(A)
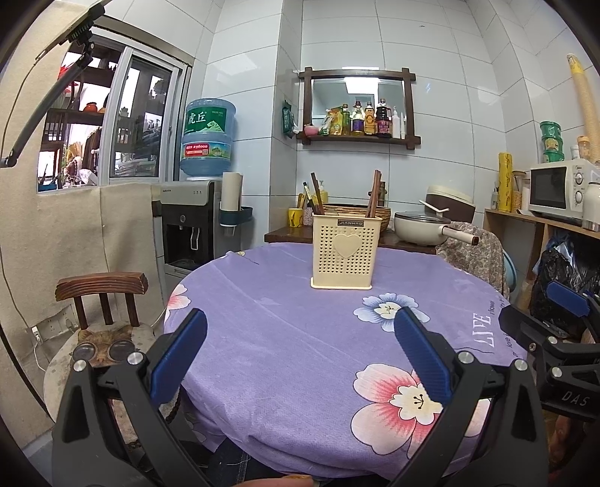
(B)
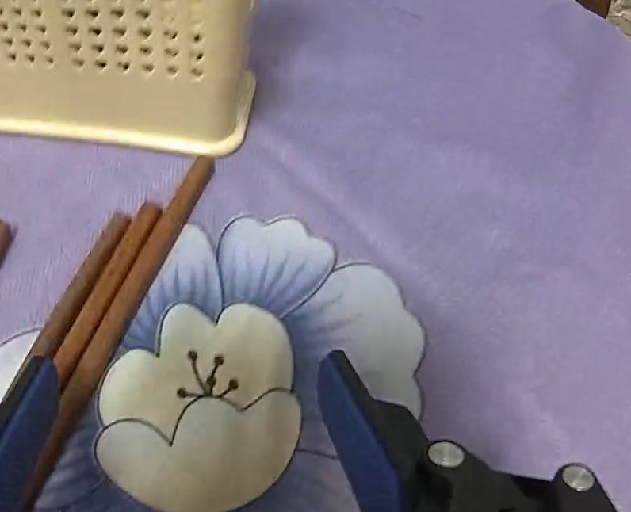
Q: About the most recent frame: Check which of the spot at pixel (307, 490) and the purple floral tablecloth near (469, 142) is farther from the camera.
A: The purple floral tablecloth near (469, 142)
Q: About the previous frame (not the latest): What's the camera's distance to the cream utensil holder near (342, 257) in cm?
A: About 46.1 centimetres
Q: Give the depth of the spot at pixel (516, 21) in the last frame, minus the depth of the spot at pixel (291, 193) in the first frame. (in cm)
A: -109.9 centimetres
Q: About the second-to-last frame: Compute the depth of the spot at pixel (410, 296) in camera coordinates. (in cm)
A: About 41.7 centimetres
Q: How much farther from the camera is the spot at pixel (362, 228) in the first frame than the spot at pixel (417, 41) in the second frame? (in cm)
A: 18.6 centimetres
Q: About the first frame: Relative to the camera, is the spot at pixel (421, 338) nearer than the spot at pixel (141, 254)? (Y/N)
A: Y
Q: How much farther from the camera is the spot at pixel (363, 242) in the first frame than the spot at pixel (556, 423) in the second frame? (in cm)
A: 31.6 centimetres
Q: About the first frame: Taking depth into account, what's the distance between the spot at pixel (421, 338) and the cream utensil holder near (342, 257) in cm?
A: About 38.4 centimetres
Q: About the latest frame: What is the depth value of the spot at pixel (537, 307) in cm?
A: About 16.1 centimetres
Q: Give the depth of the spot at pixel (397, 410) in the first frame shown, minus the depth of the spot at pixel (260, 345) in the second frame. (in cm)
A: 2.6 centimetres
